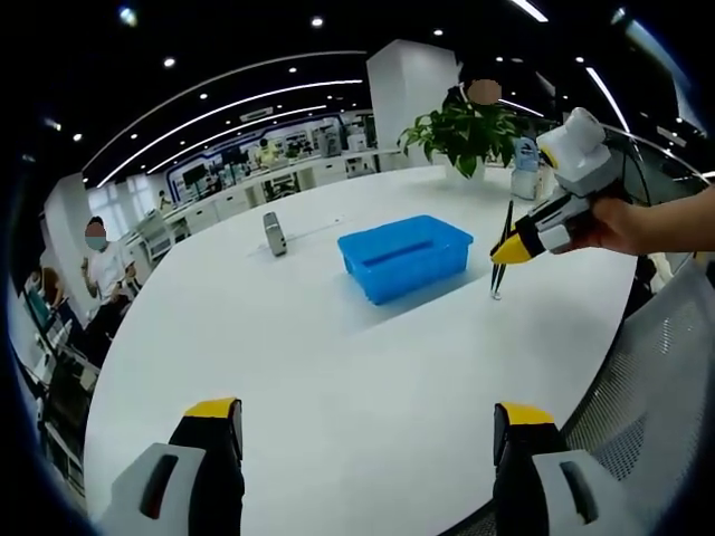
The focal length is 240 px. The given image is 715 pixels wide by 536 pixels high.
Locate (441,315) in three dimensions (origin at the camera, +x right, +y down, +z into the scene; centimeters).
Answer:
(8.4, 3.1, 26.8)

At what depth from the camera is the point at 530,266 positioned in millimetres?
320

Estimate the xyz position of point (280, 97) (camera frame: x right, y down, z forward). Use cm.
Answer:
(-188.4, -402.9, 345.4)

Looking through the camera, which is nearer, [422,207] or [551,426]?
[551,426]

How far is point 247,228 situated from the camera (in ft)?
2.236

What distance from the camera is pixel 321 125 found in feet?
13.613

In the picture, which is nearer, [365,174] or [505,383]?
[505,383]

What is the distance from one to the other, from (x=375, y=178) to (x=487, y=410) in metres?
1.038

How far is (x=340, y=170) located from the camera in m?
2.446

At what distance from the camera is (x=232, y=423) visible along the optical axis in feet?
0.249

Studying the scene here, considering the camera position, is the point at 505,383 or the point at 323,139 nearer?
the point at 505,383

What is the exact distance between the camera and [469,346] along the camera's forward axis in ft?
0.736

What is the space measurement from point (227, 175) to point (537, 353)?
17.510 ft

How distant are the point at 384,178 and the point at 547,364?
0.983 m

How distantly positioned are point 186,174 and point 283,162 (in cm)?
209.7

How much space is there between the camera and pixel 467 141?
547 millimetres

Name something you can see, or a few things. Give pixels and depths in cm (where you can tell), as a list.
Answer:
- chair (659, 370)
- potted plant (464, 134): 49.5 cm
- container (404, 257)

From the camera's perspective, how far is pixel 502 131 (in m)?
0.496
